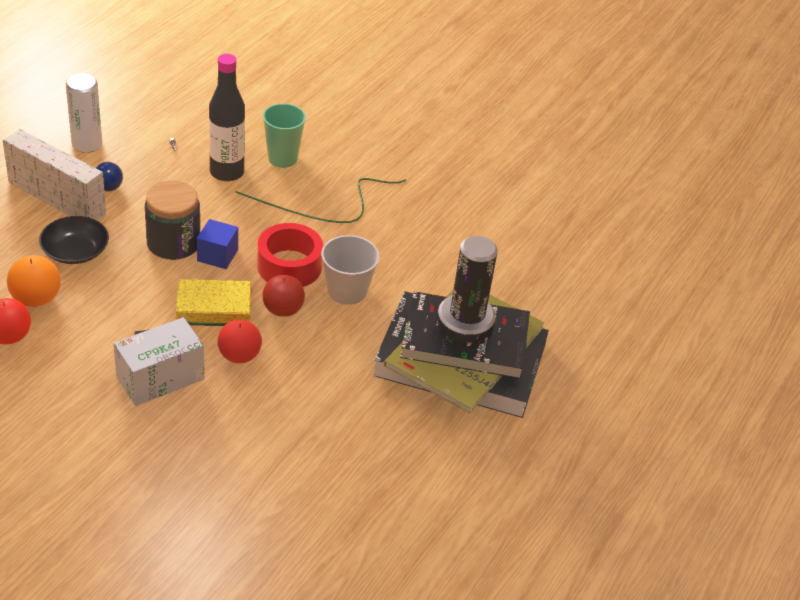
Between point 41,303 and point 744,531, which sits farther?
point 41,303

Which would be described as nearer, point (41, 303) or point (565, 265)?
point (41, 303)

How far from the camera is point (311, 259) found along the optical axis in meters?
2.122

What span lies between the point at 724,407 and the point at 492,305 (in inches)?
15.10

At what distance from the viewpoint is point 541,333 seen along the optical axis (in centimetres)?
206.8

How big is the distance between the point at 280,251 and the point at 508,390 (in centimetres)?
46.9

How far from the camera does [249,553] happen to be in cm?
177.6

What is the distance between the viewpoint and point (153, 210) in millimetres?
2099

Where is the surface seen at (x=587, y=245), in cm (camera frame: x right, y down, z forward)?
(31.7, -9.2, 227.9)

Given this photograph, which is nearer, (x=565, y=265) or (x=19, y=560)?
(x=19, y=560)

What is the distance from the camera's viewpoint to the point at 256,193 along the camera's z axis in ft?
7.542

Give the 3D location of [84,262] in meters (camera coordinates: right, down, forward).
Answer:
(-0.497, -0.059, 2.121)

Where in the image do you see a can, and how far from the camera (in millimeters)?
(473, 279), 1901 millimeters

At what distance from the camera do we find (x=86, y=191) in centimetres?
214.8

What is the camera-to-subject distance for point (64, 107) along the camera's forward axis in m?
2.421

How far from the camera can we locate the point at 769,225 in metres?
2.361

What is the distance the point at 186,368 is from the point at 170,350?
0.041 m

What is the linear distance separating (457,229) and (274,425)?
53.3 cm
